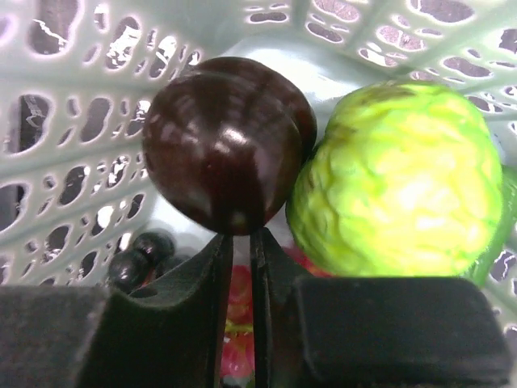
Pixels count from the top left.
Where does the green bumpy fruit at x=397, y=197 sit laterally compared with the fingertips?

It comes to 0.05 m to the right.

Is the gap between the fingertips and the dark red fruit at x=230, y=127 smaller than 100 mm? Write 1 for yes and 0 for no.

1

